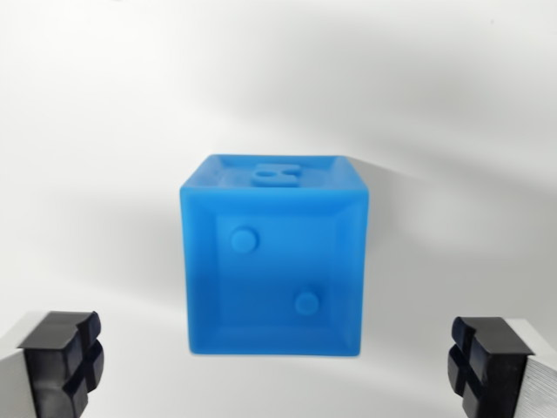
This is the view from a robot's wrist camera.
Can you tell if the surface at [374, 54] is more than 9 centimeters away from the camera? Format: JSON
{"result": true}
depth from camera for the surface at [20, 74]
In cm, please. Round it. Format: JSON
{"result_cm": 16}
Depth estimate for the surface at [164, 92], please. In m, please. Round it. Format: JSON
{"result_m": 0.16}
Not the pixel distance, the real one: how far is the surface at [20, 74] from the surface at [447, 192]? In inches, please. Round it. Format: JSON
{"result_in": 7}
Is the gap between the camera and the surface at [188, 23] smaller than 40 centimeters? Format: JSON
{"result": true}
